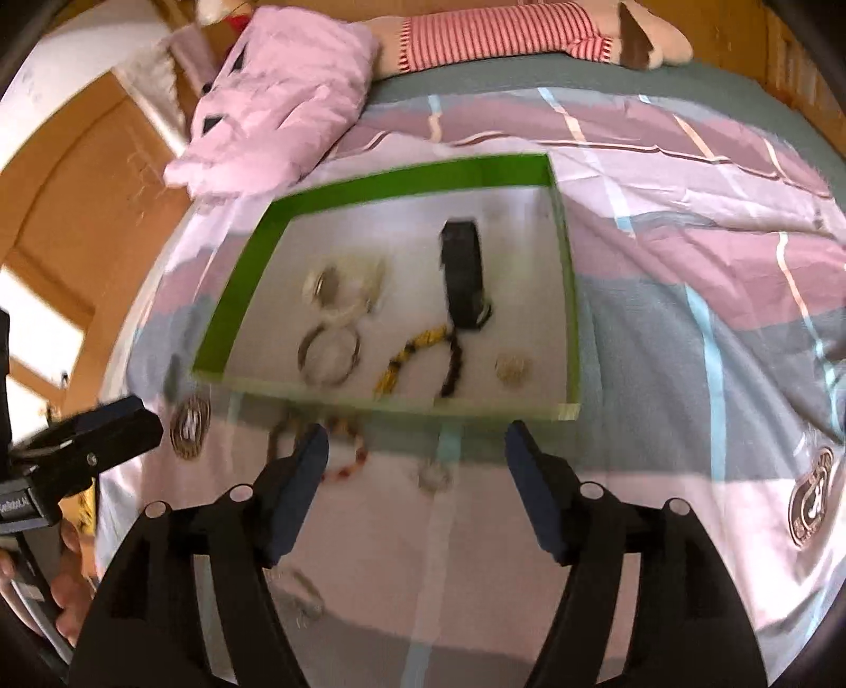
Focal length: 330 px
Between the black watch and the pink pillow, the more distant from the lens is the pink pillow.
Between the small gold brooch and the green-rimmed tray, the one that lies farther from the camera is the green-rimmed tray.
